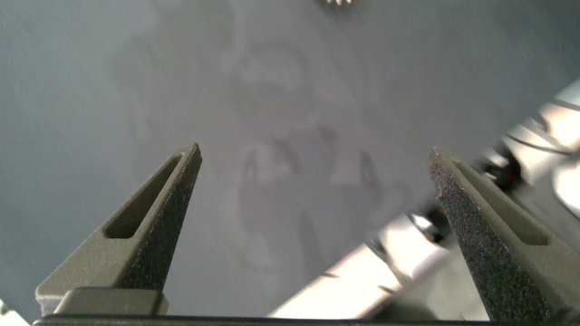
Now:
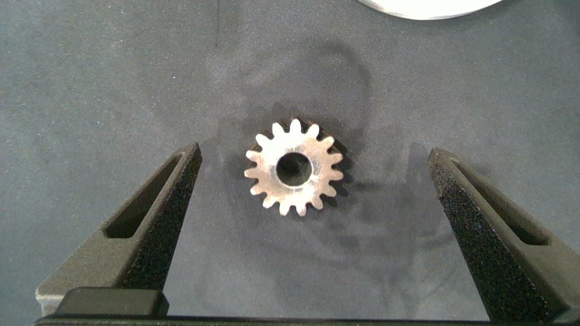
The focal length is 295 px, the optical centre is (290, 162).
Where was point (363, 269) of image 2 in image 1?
[361, 73]
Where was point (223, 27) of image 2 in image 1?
out of view
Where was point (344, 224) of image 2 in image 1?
[356, 40]
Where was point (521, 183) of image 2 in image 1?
[463, 39]
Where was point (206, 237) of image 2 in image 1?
[273, 29]
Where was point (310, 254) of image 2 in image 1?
[331, 55]
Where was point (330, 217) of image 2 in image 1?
[348, 33]
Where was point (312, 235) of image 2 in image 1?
[335, 43]
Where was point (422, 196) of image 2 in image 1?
[404, 33]
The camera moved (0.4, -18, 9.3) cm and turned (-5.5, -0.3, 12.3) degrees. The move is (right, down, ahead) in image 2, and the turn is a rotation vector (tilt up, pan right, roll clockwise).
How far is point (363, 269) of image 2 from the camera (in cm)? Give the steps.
Match in image 1: (361, 73)
Lens distortion: small
Without the rotation = (361, 73) rotated by (5.5, 0.3, -12.3) degrees = (341, 27)
Shift in y = 27 - 269 = -242 px
Pixels from centre = 27 - 162 = -135 px
Depth = (focal length * move down - pixels from centre * move ahead) / shift = (295 * (-18) - (-135) * 9.3) / (-242) = (-5310 - (-1255.5)) / (-242) = -4054.5 / (-242) = 16.8 cm
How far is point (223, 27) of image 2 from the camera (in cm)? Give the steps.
Match in image 1: out of view, so can't triangulate
Estimated depth: about 13.6 cm
